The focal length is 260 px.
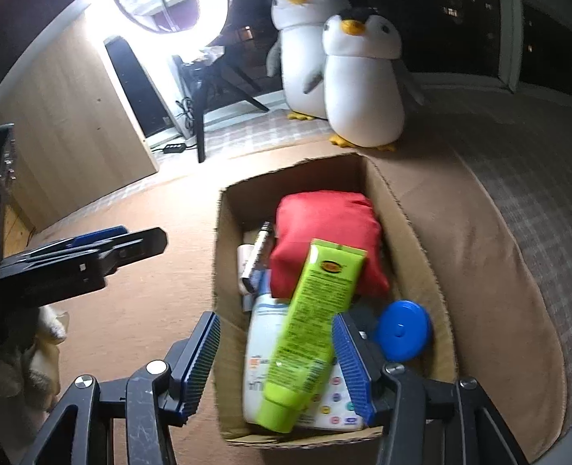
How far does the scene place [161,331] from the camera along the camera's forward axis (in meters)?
0.27

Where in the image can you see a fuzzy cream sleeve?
[0,362]

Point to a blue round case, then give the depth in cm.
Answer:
(402, 333), 18.1 cm

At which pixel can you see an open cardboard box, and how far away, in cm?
(402, 236), 22.0 cm

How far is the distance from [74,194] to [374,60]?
71.8 cm

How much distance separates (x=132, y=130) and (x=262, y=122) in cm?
27.3

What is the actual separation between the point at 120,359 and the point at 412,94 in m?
0.53

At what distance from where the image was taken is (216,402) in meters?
0.15

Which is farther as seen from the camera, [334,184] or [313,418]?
[334,184]

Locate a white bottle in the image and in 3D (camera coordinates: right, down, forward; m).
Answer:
[263, 345], at (-0.018, 0.094, 0.202)

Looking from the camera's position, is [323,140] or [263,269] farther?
[323,140]

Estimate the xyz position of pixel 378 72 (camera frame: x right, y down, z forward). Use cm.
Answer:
(12.0, -20.6, 27.3)

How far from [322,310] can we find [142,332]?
0.24 metres

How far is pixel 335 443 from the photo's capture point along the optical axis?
4.72 inches

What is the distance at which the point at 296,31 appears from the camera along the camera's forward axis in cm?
34.4

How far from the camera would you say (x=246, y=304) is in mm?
247

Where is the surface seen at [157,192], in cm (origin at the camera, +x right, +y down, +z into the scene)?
(-24.4, -8.0, 45.1)

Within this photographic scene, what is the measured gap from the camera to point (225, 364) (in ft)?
0.61

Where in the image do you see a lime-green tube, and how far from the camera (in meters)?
(315, 307), 0.190 meters

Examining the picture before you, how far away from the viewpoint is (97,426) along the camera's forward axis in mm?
43

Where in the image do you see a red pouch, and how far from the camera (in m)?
(324,232), 0.235 m

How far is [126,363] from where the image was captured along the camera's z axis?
0.25 m

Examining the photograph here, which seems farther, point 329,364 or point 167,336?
point 167,336
